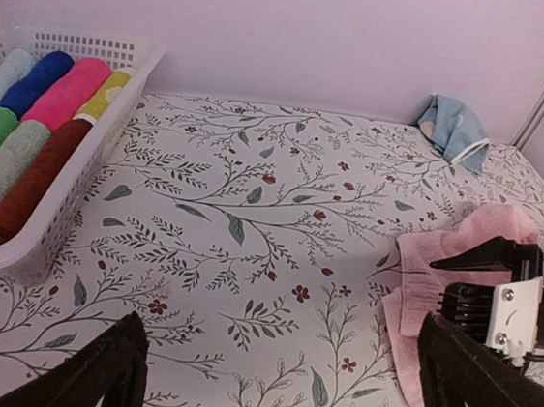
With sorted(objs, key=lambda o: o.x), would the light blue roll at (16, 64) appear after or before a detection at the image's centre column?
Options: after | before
before
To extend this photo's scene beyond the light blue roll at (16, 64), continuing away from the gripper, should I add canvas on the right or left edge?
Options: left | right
left
